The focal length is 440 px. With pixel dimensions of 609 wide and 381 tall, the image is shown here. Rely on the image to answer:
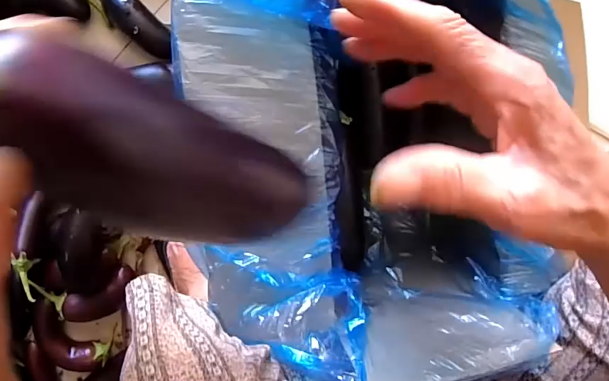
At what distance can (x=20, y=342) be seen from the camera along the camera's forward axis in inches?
22.44

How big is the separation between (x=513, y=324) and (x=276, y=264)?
0.20 m

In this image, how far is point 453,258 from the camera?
1.504 feet

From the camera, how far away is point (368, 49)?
21.7cm

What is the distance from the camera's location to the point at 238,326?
1.065 ft

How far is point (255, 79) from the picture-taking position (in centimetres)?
29.9

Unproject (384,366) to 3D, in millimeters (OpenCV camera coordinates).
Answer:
(61, 126, 297)

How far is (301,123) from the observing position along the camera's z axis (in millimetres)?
319

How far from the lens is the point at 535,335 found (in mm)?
296

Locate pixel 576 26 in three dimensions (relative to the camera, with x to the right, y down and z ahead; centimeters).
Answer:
(26.7, -16.6, 34.5)

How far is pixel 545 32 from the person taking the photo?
343 mm

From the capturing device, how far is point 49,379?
22.65 inches

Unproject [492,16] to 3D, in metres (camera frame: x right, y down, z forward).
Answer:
(0.174, -0.162, 0.353)
